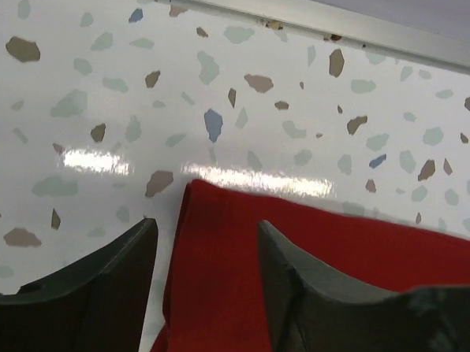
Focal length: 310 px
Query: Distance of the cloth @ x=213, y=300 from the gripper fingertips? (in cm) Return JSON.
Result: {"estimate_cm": 8.8}
